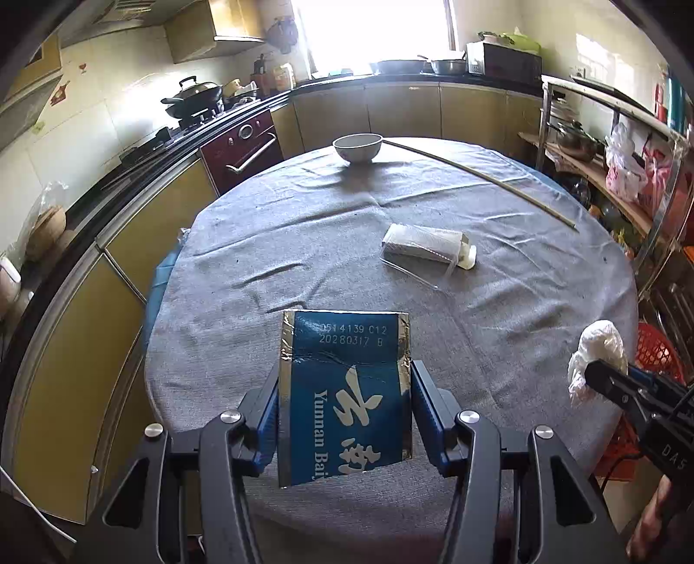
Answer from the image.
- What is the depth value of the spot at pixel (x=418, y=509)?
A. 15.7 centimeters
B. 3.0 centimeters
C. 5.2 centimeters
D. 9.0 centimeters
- A
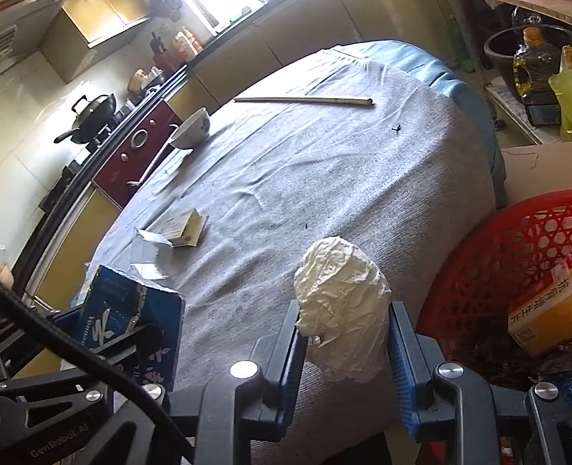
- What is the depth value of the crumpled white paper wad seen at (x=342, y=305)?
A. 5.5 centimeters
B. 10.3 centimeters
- B
